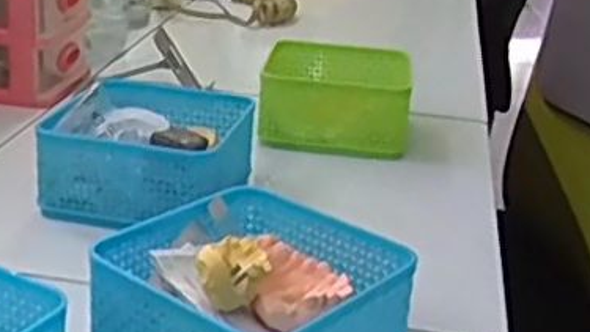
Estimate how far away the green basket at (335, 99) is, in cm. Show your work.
Endpoints: (258, 96), (412, 96)
Real size ~ 13.9 cm
Apparent size = 412 - 258 = 154 px
Focal length ~ 950 px
Depth = focal length * real size / apparent size = 950 * 13.9 / 154 = 85.7 cm
